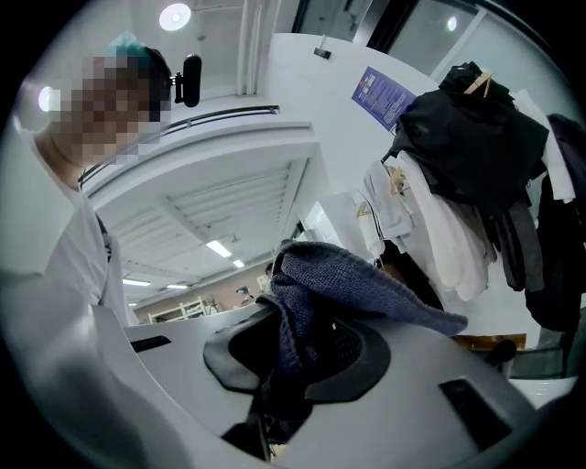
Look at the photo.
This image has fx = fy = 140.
The camera sees the dark cloth near <352, 294> at a depth of 0.08 metres.
From the viewpoint of this photo, pixel <229, 293> is 4.85 metres away.
Pixel <344, 223> is at a depth of 1.14 metres.
Pixel <213, 295> lies at roughly 4.66 metres from the camera.
In camera coordinates, pixel <281, 162> has a depth of 1.84 metres.
In this image, the depth of pixel <362, 301> is roughly 0.08 metres.
